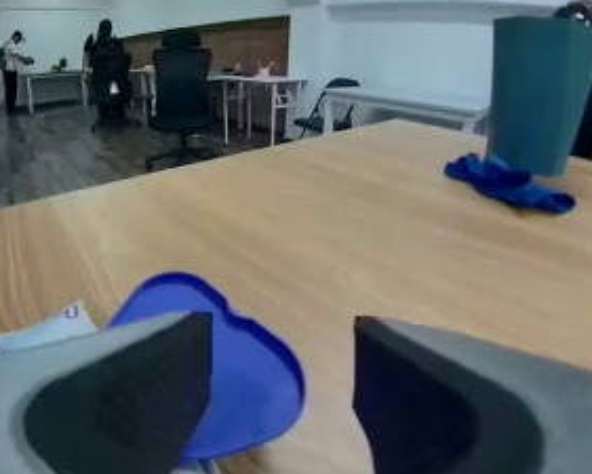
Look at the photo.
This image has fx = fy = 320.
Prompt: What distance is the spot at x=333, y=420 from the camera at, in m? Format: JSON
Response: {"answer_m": 0.16}

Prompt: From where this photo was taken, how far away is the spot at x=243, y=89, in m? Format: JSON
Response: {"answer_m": 3.36}

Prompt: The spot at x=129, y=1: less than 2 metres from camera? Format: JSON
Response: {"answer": false}

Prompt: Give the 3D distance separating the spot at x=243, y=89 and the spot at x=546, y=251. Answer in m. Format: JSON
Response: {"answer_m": 3.62}

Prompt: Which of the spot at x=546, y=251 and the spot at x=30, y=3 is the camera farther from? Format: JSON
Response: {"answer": "spot at x=30, y=3"}

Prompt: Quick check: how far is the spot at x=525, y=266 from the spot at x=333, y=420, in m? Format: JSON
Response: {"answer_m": 0.24}

